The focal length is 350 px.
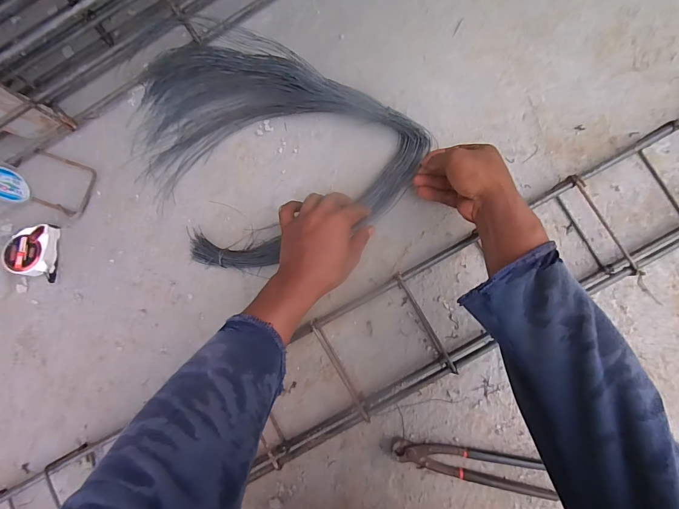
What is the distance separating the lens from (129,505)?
230mm

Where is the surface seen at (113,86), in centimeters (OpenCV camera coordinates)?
(-39.5, -29.4, 61.6)

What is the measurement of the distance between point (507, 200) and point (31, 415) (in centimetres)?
74.6

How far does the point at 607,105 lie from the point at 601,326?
1.348 feet

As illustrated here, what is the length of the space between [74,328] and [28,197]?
0.22m

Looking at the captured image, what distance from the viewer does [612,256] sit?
495 millimetres

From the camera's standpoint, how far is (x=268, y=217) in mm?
544

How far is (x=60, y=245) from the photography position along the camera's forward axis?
565mm

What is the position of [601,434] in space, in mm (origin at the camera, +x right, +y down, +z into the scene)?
(176, 121, 237)

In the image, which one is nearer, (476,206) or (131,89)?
(476,206)

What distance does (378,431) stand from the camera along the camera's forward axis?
19.62 inches

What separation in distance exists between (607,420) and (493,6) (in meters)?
0.61

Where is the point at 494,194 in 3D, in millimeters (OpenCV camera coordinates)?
(171, -67, 391)

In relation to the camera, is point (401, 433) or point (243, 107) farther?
point (243, 107)

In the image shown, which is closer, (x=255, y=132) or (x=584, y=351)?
(x=584, y=351)

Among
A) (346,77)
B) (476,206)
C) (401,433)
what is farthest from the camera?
(346,77)

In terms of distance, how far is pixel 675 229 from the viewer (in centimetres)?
49.4

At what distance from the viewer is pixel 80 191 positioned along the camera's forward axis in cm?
56.6

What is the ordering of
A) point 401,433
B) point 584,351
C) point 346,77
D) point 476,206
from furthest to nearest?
point 346,77 → point 401,433 → point 476,206 → point 584,351

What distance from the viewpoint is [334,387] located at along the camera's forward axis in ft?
1.67

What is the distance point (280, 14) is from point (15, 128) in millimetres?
471

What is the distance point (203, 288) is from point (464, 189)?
0.40 meters

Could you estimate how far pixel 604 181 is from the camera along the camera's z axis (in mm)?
517
